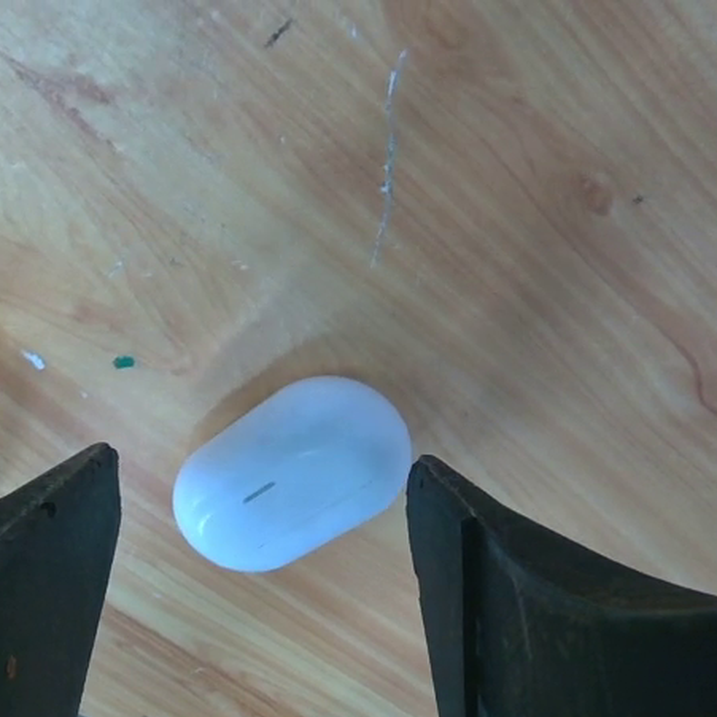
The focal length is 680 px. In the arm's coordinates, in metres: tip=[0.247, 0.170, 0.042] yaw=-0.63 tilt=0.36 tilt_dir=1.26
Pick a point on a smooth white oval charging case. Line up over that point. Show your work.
Smooth white oval charging case: pixel (298, 472)
Going straight down, the gripper lands at: (269, 429)
Gap right in the picture ~ 0.007 m
Gap up in the picture ~ -0.007 m
Picture right, in the arm's axes = (cos(yaw), sin(yaw)) = (cos(-0.63), sin(-0.63)) = (0.808, -0.589)
Picture up, in the arm's axes = (-sin(yaw), cos(yaw)) = (0.589, 0.808)
Move = gap right * picture right + gap up * picture up = 0.007 * (0.808, -0.589) + (-0.007) * (0.589, 0.808) = (0.002, -0.010) m
Goal = tip + move = (0.247, 0.170) + (0.002, -0.010) = (0.249, 0.160) m
Length of the move = sqrt(0.002**2 + (-0.010)**2) = 0.010 m
Lined up before moving (within 0.02 m)? 0.010 < 0.02, so yes
